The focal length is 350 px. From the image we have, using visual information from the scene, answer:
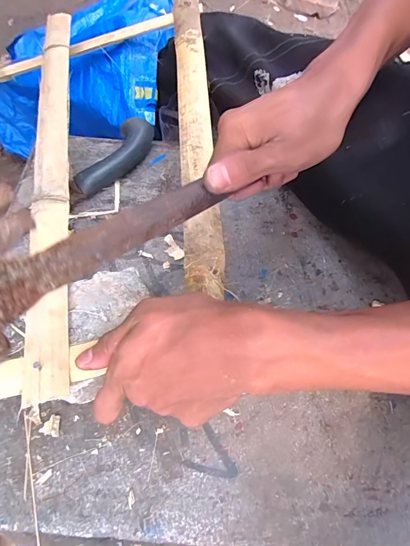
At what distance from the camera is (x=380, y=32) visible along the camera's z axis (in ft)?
0.852

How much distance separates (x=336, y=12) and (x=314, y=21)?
8.0cm

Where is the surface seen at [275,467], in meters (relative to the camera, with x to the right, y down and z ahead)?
(0.064, 0.177, 0.315)

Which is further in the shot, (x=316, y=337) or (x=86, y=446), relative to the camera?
(x=86, y=446)

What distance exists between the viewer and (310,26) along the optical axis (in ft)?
3.439

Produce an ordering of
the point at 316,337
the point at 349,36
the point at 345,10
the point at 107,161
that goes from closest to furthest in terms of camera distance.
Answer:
the point at 316,337 < the point at 349,36 < the point at 107,161 < the point at 345,10

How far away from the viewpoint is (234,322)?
21.1 centimetres

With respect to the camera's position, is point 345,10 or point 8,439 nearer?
point 8,439

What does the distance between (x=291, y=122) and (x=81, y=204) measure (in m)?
0.288

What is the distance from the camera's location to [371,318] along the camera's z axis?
20.4 centimetres

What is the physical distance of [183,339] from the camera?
8.76 inches

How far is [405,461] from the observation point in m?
0.323

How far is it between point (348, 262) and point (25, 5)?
1.212 metres

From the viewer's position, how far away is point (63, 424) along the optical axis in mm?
326

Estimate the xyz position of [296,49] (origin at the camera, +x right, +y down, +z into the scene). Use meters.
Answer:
(0.109, -0.265, 0.411)

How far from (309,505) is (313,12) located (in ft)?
4.255

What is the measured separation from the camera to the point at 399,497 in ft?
1.013

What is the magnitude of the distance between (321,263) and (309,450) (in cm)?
20.1

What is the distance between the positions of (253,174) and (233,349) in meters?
0.118

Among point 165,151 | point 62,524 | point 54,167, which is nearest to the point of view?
point 62,524

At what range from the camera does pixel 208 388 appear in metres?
0.221

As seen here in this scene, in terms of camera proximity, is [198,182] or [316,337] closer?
[316,337]

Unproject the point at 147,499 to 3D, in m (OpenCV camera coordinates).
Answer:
(-0.049, 0.197, 0.303)
